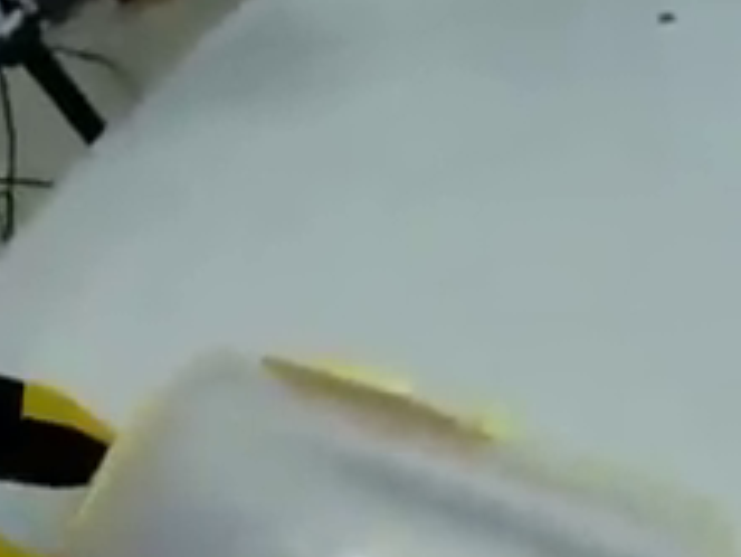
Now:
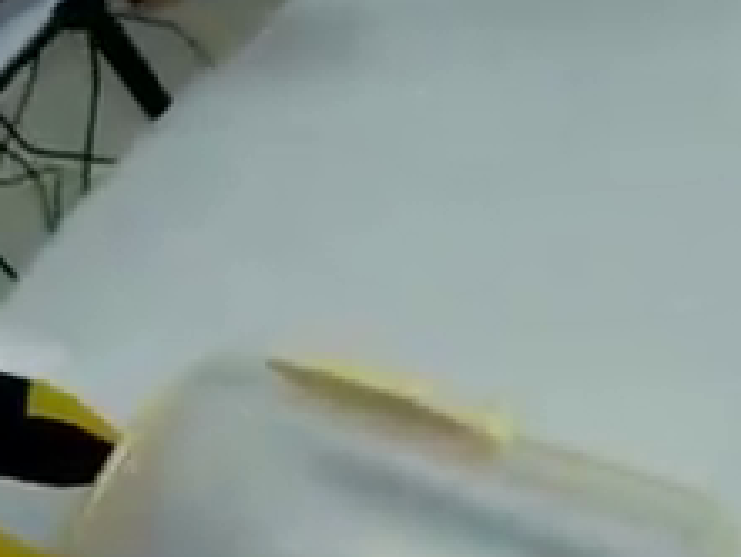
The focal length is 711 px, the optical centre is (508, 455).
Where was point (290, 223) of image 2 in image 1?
[143, 286]
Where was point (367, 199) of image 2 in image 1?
[203, 265]
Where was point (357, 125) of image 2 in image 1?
[215, 182]
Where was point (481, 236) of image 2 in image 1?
[279, 308]
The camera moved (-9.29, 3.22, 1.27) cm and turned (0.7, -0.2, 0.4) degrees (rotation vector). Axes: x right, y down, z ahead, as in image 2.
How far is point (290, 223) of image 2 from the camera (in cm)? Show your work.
Same point in image 1: (143, 286)
Lens distortion: too large to triangulate
Depth ≈ 35.1 cm
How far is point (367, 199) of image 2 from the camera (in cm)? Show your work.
Same point in image 1: (203, 265)
Lens distortion: too large to triangulate
Depth ≈ 34.1 cm
